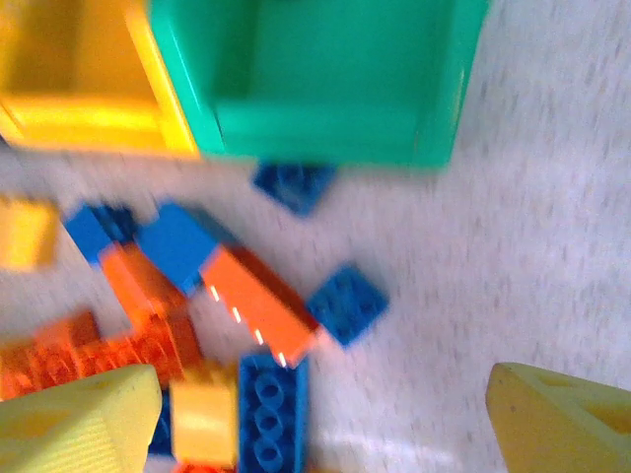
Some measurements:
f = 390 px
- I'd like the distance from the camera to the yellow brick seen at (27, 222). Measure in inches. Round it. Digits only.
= 9
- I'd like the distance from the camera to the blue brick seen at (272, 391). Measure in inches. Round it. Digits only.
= 8
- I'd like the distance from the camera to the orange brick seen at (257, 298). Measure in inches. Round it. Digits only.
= 7
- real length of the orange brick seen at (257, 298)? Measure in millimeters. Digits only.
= 64
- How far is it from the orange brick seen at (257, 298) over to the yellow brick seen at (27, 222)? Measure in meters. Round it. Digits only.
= 0.15
